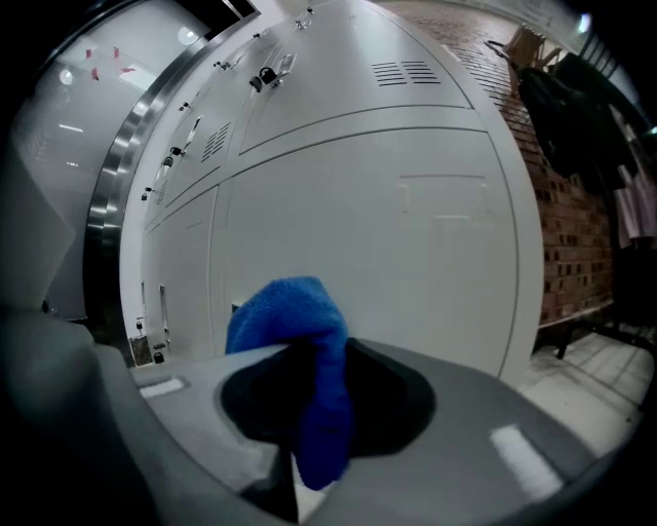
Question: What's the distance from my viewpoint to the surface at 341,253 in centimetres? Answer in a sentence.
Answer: The camera is 11.0 centimeters from the surface at 341,253.

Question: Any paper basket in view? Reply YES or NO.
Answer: NO

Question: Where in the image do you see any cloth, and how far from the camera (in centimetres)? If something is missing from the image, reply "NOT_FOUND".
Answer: 301,338, 8.7 centimeters

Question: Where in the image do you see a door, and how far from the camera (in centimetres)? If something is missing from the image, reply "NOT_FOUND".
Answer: 411,237, 9.4 centimeters

